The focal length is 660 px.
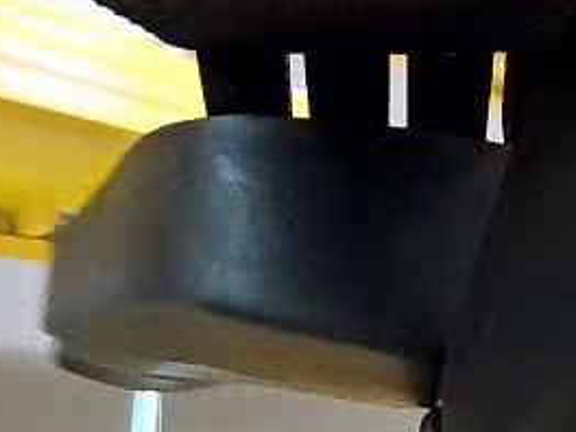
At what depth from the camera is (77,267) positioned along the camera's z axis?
11.3cm

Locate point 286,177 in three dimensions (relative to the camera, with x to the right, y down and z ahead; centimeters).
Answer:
(0.0, -0.6, 9.7)

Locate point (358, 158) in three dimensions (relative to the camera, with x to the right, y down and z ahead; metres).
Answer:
(0.011, -0.009, 0.097)

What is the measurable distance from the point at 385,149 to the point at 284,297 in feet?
0.086

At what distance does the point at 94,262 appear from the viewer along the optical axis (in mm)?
108

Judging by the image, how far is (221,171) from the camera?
3.89 inches

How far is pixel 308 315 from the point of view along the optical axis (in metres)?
0.091

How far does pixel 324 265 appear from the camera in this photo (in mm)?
92

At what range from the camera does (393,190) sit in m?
0.094

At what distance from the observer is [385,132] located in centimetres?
9.8

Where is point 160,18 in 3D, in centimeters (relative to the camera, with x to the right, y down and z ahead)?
(-1.6, -2.5, 8.7)

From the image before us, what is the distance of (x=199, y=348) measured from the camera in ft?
0.319

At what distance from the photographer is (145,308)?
97mm
